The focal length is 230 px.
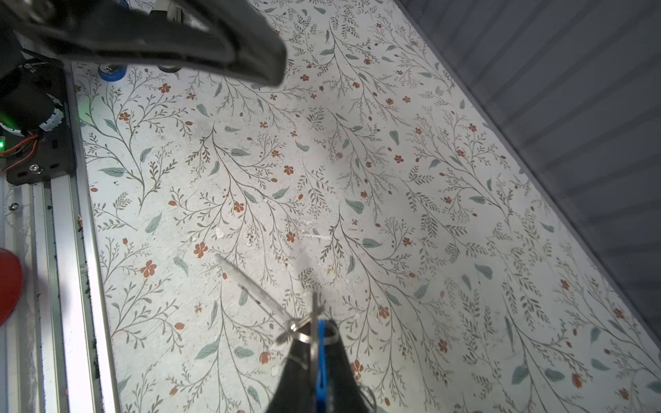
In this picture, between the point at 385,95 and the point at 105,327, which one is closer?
the point at 105,327

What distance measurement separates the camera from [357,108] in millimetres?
451

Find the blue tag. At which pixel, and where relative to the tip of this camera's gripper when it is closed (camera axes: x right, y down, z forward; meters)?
[321, 358], offset (0.002, -0.005, -0.022)

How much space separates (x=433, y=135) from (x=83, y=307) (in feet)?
1.92

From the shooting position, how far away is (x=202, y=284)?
0.30 m

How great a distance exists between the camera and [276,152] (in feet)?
1.27

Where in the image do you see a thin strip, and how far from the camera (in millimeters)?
(250, 284), 309 millimeters

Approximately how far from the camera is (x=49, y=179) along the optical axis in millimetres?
320

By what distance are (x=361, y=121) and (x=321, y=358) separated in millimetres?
421

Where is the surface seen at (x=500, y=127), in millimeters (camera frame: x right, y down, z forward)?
(402, -152, 510)

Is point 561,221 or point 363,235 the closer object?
point 363,235

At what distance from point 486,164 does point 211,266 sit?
1.676 ft

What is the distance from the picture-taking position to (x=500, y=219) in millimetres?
407

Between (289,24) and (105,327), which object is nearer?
(105,327)

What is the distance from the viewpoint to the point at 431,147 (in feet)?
1.45

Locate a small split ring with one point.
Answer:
(303,337)

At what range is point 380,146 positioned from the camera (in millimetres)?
425

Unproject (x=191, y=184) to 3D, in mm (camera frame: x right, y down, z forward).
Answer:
(-189, -23, 346)

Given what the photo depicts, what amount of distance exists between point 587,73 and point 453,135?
0.647ft

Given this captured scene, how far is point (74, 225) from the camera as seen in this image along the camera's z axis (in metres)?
0.30
